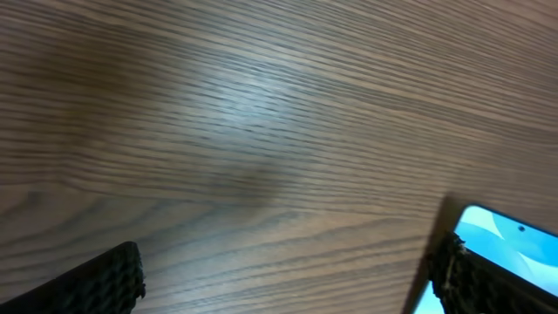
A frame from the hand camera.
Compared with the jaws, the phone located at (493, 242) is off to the right.
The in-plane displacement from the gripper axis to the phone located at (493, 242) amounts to 18cm right and 10cm down.
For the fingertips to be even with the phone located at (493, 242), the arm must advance 11cm.
